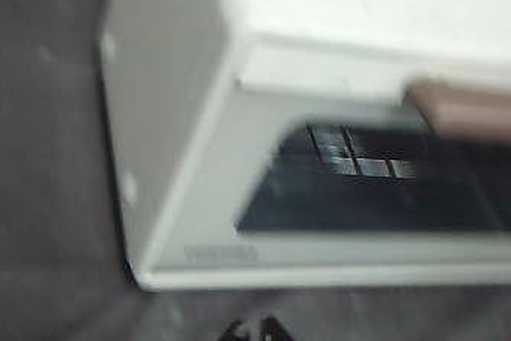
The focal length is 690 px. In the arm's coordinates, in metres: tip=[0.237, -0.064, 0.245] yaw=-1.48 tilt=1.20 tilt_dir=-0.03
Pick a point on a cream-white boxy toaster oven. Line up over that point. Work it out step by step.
Cream-white boxy toaster oven: at (388, 67)
Going straight down, the gripper lands: below the image
Offset right in the image ≈ 0.064 m
Offset up in the image ≈ 0.154 m
Image right, in the arm's axes = (cos(yaw), sin(yaw)) = (cos(-1.48), sin(-1.48)) = (0.091, -0.996)
Image up, in the arm's axes = (-sin(yaw), cos(yaw)) = (0.996, 0.091)
Move = offset right · image right + offset up · image up = 0.064 · (0.091, -0.996) + 0.154 · (0.996, 0.091) = (0.159, -0.050) m
Goal = tip + move = (0.237, -0.064) + (0.159, -0.050) = (0.396, -0.114) m
Length of the move = √(0.159² + (-0.050)²) = 0.167 m
Lined up already (within 0.02 m)? 0.167 ≥ 0.02, so no
